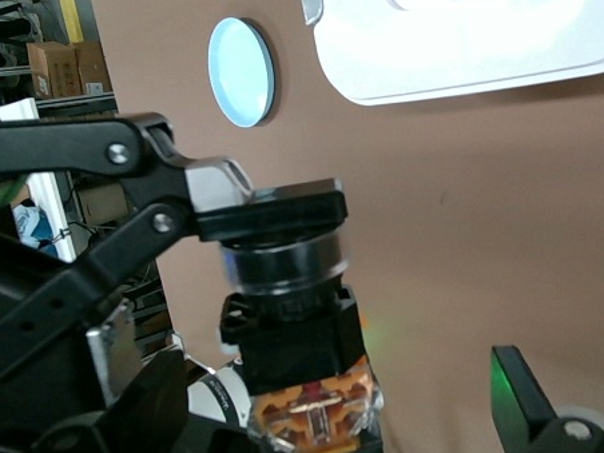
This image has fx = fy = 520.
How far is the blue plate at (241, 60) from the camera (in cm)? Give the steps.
True size ≈ 17.6 cm
Edge pixels: (241, 22), (241, 126)
Size in the image = 126 - 22 = 104 px
Depth = focal length · true size / size in the image = 520 · 17.6 / 104 = 88.0 cm
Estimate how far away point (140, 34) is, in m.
1.135
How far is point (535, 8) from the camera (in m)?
0.349
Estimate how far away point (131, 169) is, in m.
0.122
